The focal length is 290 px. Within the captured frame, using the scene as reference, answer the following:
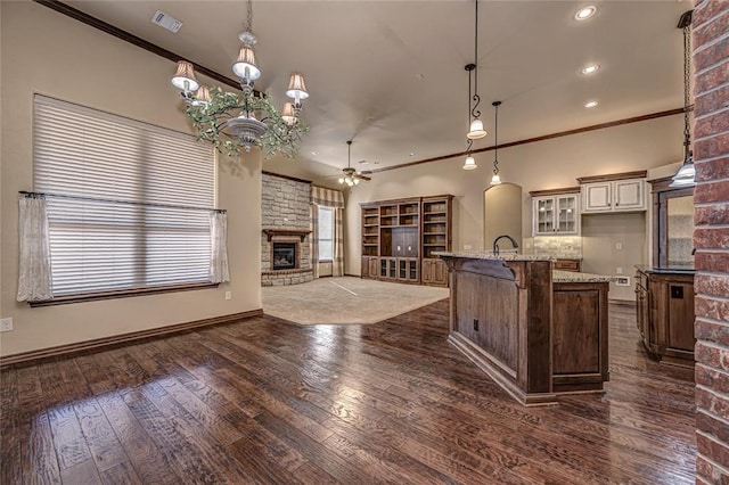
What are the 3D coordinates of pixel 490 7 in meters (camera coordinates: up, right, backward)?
(2.37, 1.27, -2.95)

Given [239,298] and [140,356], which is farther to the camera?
[239,298]

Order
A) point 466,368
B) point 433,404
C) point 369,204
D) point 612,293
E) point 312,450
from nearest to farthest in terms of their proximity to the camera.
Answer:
point 312,450 → point 433,404 → point 466,368 → point 612,293 → point 369,204

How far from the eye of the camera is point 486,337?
290 centimetres

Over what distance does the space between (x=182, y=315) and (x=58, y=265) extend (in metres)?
1.35

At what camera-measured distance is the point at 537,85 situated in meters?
4.47

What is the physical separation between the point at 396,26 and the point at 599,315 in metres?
3.49

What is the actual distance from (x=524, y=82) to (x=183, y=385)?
563cm

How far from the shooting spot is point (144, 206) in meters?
3.60

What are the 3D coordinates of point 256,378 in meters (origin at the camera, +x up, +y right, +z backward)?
(-1.20, -0.95, -2.57)

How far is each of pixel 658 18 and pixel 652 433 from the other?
400 centimetres

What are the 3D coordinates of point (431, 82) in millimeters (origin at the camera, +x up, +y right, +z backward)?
(2396, 998, -4379)

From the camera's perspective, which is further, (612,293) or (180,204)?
(612,293)

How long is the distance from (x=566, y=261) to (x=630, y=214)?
138 centimetres

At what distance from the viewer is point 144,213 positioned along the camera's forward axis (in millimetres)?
3607

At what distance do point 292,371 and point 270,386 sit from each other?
291mm

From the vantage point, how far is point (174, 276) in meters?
3.88

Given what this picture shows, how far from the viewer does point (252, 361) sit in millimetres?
2922

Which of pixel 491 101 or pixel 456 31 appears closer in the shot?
pixel 456 31

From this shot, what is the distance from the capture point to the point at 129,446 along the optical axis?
68.1 inches

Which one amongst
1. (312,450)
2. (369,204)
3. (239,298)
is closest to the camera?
(312,450)

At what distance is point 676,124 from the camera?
200 inches

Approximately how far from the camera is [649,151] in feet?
17.4
